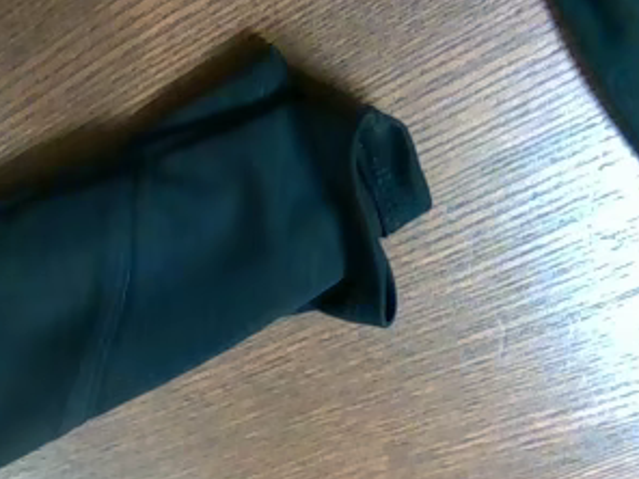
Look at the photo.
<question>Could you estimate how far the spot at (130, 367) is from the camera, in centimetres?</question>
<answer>~20.7 centimetres</answer>
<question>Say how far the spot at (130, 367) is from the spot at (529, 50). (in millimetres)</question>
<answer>~137 millimetres</answer>
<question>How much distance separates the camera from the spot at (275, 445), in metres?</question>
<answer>~0.225 metres</answer>
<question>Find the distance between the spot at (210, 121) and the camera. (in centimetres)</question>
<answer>~18.1 centimetres</answer>
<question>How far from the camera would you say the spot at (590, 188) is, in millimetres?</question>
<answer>~194 millimetres</answer>
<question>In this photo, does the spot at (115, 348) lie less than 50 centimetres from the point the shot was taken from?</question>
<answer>yes</answer>
